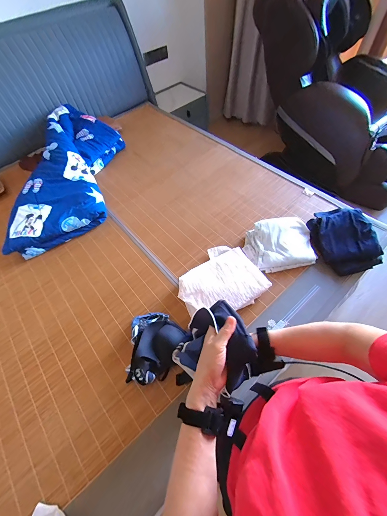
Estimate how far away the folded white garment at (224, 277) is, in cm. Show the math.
Edges: (186, 309), (257, 267)
True size ~ 33.7 cm
Apparent size = sqrt((257 - 186)**2 + (309 - 267)**2) = 82 px
Focal length ~ 230 px
Depth = focal length * true size / apparent size = 230 * 33.7 / 82 = 94.5 cm
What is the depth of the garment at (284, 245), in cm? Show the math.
Edges: (242, 249), (313, 250)
True size ~ 31.2 cm
Apparent size = sqrt((313 - 242)**2 + (250 - 249)**2) = 71 px
Depth = focal length * true size / apparent size = 230 * 31.2 / 71 = 101.1 cm
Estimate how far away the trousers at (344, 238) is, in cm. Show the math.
Edges: (333, 209), (357, 273)
True size ~ 29.1 cm
Apparent size = sqrt((357 - 333)**2 + (273 - 209)**2) = 68 px
Depth = focal length * true size / apparent size = 230 * 29.1 / 68 = 98.4 cm
